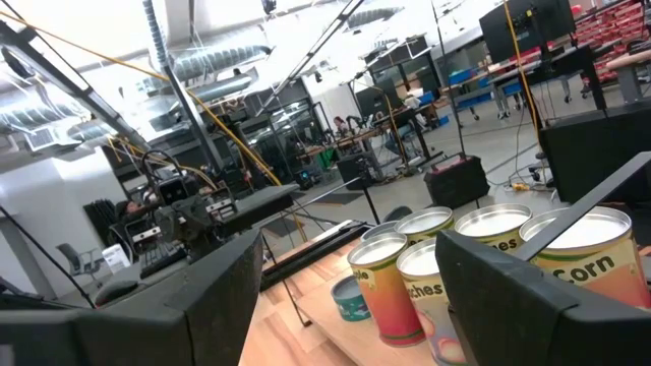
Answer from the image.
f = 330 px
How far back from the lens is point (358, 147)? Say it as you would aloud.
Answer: five hundred seventeen centimetres
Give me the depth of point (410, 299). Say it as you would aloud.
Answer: thirty-three centimetres
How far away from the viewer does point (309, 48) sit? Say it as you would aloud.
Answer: four hundred eighty-seven centimetres
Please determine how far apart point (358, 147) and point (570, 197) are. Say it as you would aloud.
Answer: three hundred twenty-six centimetres
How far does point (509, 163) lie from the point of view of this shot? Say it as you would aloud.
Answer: three hundred fifty centimetres
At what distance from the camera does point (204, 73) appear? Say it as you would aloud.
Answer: four hundred thirty centimetres
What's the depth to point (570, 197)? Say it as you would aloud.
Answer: two hundred eighteen centimetres
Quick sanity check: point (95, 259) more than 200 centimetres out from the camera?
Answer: yep
